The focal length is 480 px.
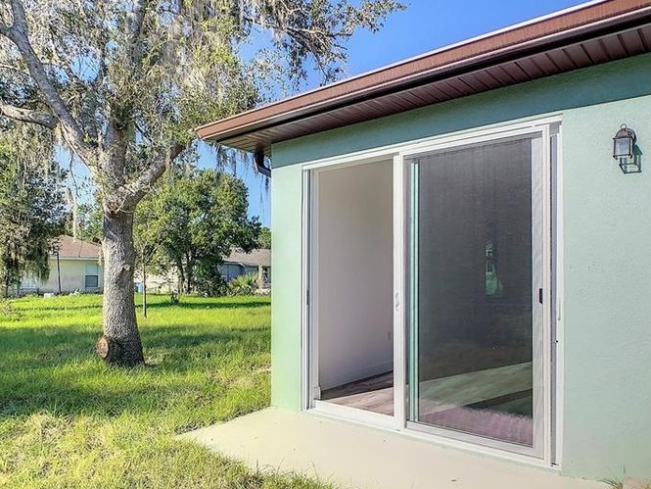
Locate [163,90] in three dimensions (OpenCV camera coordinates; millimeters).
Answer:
(-2228, -2113, 7067)

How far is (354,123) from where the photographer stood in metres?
4.31

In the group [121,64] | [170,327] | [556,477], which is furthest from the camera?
[170,327]

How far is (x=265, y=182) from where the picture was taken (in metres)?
7.23

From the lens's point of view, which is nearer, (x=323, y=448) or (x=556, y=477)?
(x=556, y=477)

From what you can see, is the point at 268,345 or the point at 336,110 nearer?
the point at 336,110

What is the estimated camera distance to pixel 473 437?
3.42 metres

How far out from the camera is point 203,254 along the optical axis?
2154 cm

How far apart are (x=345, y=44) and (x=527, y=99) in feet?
19.1

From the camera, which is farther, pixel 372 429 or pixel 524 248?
pixel 372 429

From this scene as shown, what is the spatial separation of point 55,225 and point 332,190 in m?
11.4

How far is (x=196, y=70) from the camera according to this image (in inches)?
272

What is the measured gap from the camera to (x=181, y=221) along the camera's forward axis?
20428 mm

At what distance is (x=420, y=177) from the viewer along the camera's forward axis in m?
3.85

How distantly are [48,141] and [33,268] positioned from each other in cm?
824

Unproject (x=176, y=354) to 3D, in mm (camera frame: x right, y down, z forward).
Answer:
(-2346, 1757, 7658)

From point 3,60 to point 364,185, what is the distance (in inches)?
218

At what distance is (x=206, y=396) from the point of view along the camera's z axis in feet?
17.0

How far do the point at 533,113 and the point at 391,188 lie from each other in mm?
3042

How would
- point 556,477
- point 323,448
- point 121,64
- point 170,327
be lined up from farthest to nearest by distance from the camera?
point 170,327
point 121,64
point 323,448
point 556,477

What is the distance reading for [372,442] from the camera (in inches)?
145

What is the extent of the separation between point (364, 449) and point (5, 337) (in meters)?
8.23

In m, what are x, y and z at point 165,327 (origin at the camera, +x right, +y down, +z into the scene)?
(-3.57, 1.90, 10.95)
